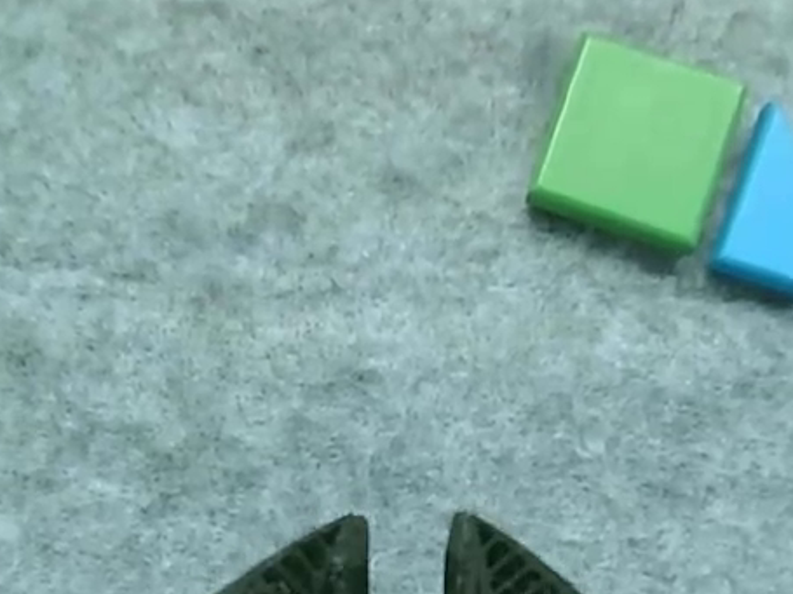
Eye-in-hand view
Q: What's the depth to the light blue triangle seen at [783, 216]? Use inches. Leave out the unit.
A: 6.4
Q: What's the minimum gripper opening that fits around the green square seen at [638, 141]? Use inches. Leave out the unit.
A: 1.4
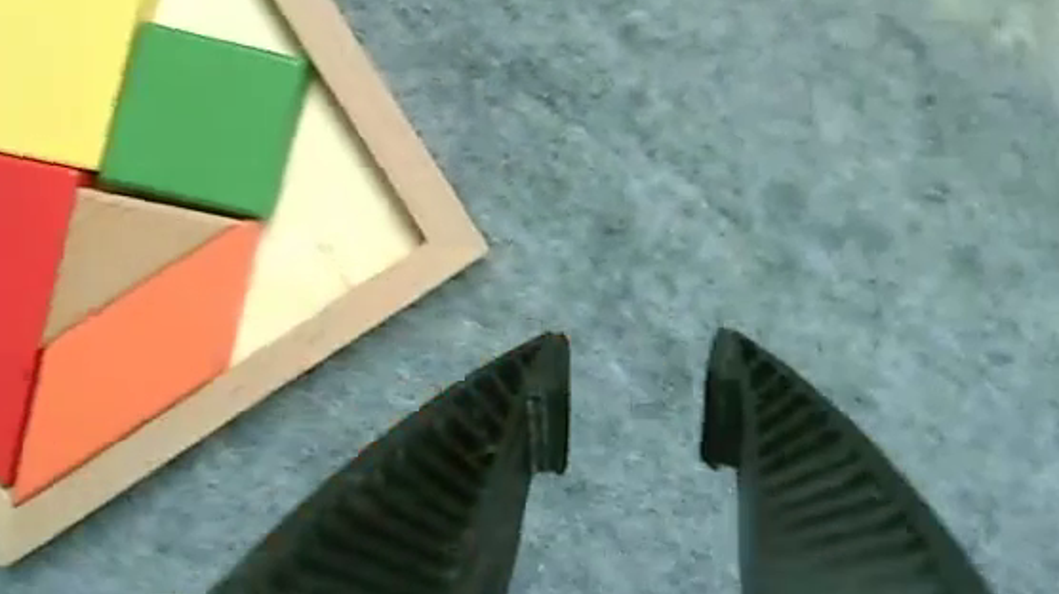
Q: What's the depth to the green square seen at [204, 118]? Use inches. Leave out the unit.
A: 7.3
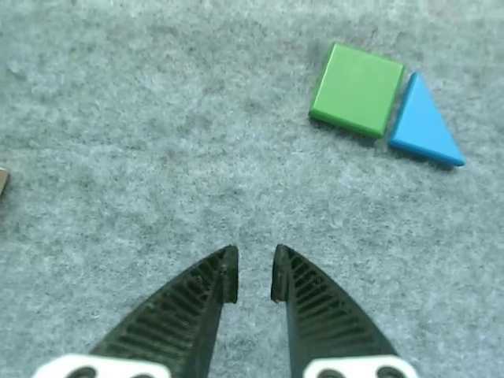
Q: What's the depth to the green square seen at [358, 89]? Use inches. Leave out the unit.
A: 6.5
